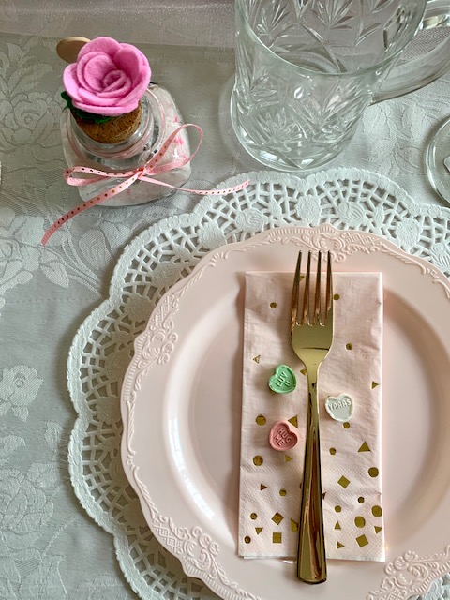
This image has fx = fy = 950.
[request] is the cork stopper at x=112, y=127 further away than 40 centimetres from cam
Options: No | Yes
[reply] Yes
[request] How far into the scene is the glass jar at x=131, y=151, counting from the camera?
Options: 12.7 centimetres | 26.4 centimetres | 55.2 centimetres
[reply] 55.2 centimetres
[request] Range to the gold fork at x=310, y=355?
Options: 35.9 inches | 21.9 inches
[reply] 21.9 inches
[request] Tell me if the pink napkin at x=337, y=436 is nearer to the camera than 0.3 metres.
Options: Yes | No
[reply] No
